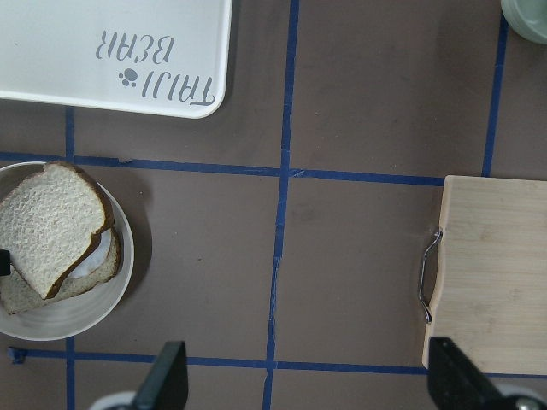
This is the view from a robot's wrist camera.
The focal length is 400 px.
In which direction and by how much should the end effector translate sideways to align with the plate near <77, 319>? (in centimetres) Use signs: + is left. +24.4
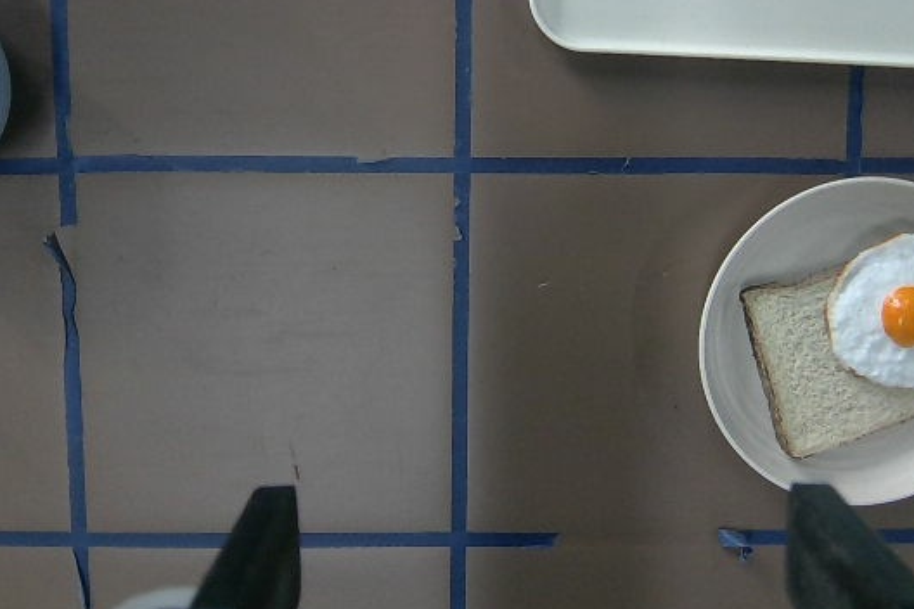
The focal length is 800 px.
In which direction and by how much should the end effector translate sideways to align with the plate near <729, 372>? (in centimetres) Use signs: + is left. -14.2
